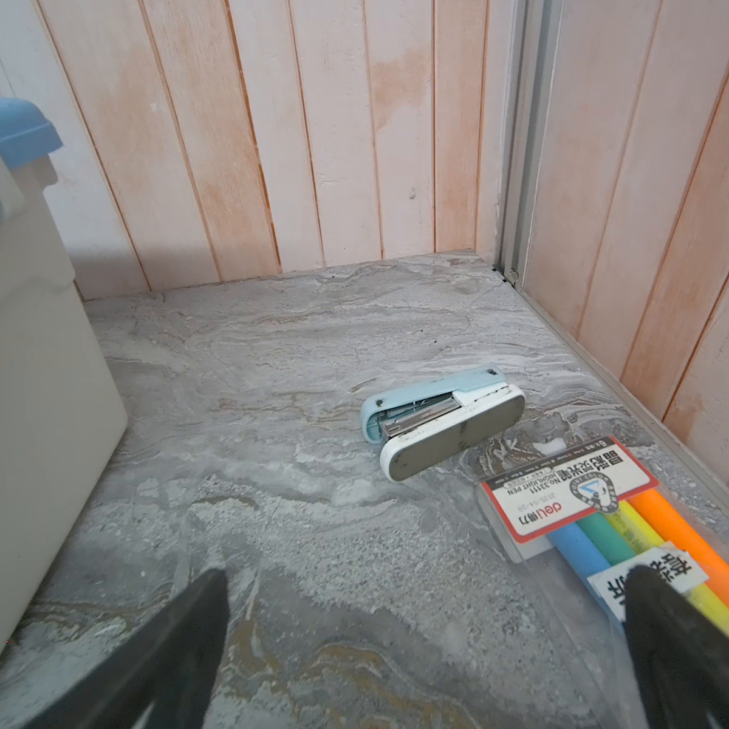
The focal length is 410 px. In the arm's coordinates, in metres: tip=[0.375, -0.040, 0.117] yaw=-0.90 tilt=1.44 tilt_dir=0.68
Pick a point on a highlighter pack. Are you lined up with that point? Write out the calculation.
Highlighter pack: pixel (627, 524)
Spot straight below the gripper: below the picture
Gap right in the picture: about 0.102 m
Gap up in the picture: about 0.075 m
Picture right, in the arm's axes = (cos(yaw), sin(yaw)) = (cos(-0.90), sin(-0.90)) = (0.622, -0.783)
Picture up, in the arm's axes = (-sin(yaw), cos(yaw)) = (0.783, 0.622)
Move = gap right * picture right + gap up * picture up = 0.102 * (0.622, -0.783) + 0.075 * (0.783, 0.622) = (0.122, -0.033) m
Goal = tip + move = (0.375, -0.040) + (0.122, -0.033) = (0.497, -0.073) m
Distance to move = sqrt(0.122^2 + (-0.033)^2) = 0.126 m
Lined up (within 0.02 m)? 0.126 >= 0.02, so no
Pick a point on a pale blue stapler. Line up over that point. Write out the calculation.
Pale blue stapler: pixel (441, 420)
Spot straight below the gripper: below the picture
Gap right in the picture: about 0.009 m
Gap up in the picture: about 0.134 m
Picture right, in the arm's axes = (cos(yaw), sin(yaw)) = (cos(-0.90), sin(-0.90)) = (0.622, -0.783)
Picture up, in the arm's axes = (-sin(yaw), cos(yaw)) = (0.783, 0.622)
Move = gap right * picture right + gap up * picture up = 0.009 * (0.622, -0.783) + 0.134 * (0.783, 0.622) = (0.111, 0.076) m
Goal = tip + move = (0.375, -0.040) + (0.111, 0.076) = (0.486, 0.036) m
Distance to move = sqrt(0.111^2 + 0.076^2) = 0.135 m
Already lined up (within 0.02 m)? 0.135 >= 0.02, so no
